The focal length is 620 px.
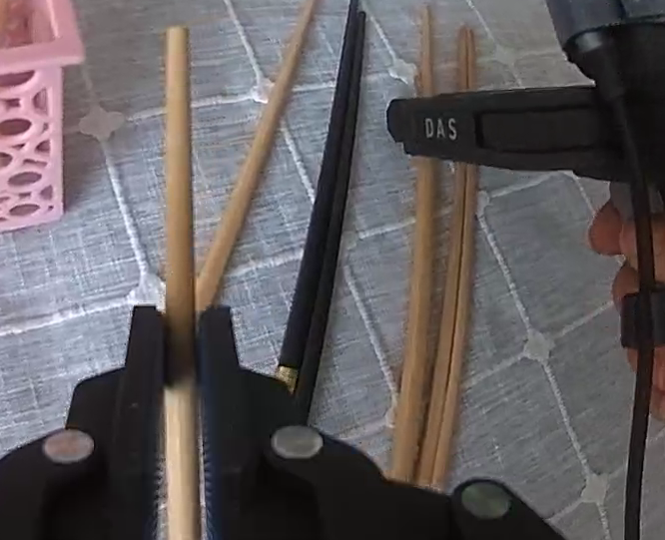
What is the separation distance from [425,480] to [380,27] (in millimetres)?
205

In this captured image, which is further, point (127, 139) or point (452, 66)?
point (452, 66)

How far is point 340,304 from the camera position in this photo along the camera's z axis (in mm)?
227

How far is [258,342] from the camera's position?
0.211 meters

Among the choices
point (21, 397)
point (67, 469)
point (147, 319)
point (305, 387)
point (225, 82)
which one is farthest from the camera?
point (225, 82)

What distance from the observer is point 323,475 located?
0.260 feet

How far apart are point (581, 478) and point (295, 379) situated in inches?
5.39

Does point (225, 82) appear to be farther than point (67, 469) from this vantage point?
Yes

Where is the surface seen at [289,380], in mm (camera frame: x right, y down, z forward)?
(-14, 37, 205)

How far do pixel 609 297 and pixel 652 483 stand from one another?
0.093 m

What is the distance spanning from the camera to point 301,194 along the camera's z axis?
23.7cm

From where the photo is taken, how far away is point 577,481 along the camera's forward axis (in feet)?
0.778

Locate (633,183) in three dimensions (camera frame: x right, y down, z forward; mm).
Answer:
(68, -16, 125)

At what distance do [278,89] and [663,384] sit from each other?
0.182 metres

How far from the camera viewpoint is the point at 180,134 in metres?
0.140

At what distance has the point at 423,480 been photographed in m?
0.216

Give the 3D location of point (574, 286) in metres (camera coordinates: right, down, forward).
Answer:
(0.114, 0.011, 0.273)

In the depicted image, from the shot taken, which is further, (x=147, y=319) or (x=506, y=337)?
(x=506, y=337)

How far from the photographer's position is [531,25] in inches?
12.97

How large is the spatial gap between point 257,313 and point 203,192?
0.049m

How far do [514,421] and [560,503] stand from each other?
1.69 inches

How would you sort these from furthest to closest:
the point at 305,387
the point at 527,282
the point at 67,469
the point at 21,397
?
the point at 527,282 → the point at 305,387 → the point at 21,397 → the point at 67,469

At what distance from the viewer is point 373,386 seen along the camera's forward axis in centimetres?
22.1
